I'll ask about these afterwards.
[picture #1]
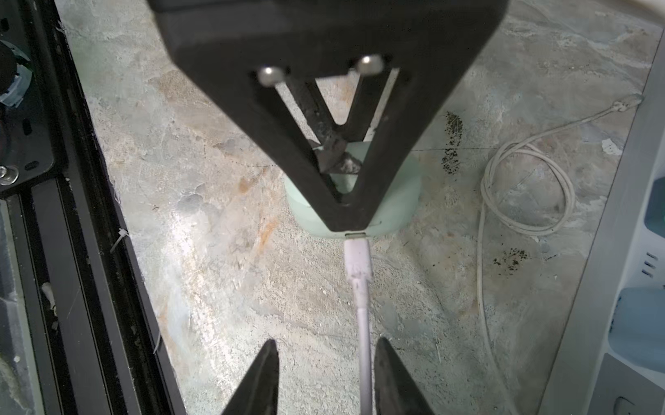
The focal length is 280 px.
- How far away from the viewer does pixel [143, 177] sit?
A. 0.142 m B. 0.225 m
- B. 0.225 m
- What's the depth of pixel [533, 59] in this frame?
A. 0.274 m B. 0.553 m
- A. 0.274 m
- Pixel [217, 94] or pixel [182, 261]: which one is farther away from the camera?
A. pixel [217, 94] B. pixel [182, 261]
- B. pixel [182, 261]
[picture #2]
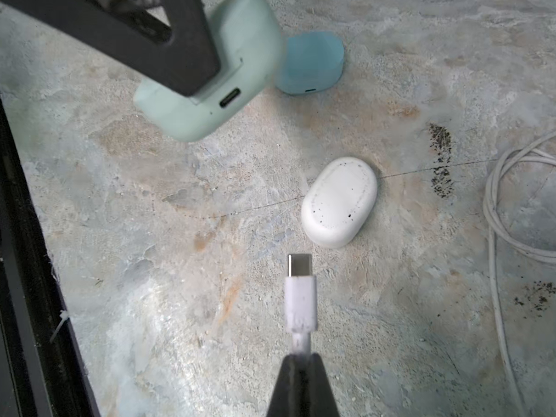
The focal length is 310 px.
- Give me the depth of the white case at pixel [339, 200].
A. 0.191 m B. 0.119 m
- A. 0.191 m
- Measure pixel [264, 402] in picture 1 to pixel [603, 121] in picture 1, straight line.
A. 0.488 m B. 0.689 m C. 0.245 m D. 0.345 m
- D. 0.345 m
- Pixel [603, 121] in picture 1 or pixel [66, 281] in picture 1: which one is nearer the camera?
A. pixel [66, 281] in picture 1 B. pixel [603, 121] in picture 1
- A. pixel [66, 281] in picture 1
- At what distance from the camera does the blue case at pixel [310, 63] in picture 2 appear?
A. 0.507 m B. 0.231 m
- B. 0.231 m
